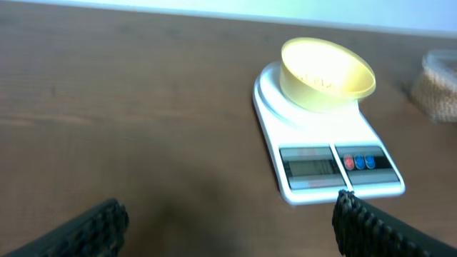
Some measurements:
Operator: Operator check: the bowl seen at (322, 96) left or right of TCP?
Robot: right
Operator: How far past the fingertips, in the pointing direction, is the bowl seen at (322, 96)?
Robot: 17.2 centimeters
